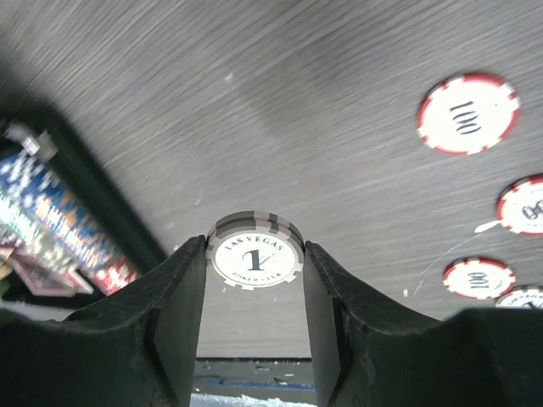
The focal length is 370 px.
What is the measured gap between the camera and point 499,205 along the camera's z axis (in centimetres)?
19.3

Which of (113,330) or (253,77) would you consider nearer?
(113,330)

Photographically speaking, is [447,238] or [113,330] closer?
[113,330]

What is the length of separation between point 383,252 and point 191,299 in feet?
0.540

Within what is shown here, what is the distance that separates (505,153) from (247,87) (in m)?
0.129

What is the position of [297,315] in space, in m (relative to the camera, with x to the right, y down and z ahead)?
(0.023, 0.102, 0.335)

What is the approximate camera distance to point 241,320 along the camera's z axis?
374 millimetres

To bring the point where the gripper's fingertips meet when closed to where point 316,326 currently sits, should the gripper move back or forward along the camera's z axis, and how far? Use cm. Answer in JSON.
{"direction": "back", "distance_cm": 3.7}

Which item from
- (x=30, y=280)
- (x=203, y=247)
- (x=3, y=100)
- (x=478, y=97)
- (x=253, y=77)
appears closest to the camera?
(x=203, y=247)

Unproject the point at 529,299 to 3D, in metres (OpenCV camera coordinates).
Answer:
(0.164, 0.061, 0.235)

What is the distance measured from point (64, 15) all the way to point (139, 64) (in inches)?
1.76

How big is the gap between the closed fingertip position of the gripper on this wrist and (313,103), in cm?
8.1

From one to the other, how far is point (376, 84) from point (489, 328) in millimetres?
153

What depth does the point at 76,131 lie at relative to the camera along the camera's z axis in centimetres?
24.6

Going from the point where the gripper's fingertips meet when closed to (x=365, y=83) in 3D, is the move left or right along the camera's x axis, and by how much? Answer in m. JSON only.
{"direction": "right", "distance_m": 0.050}

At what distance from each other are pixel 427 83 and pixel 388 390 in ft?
0.468

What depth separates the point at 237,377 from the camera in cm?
49.7

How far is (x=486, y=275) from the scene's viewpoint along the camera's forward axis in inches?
9.08

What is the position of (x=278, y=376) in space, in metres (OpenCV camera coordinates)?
(0.009, 0.214, 0.450)

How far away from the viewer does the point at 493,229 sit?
20.8cm

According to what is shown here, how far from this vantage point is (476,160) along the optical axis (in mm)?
182

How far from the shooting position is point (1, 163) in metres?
0.218

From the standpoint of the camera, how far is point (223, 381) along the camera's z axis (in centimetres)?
52.0

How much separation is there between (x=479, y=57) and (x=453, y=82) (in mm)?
13

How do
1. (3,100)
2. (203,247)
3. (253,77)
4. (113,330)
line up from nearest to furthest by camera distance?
(113,330)
(203,247)
(253,77)
(3,100)

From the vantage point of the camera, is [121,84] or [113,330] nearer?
[113,330]

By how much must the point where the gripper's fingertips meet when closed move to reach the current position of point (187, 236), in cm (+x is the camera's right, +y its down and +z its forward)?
(-6.2, 0.9, 14.8)
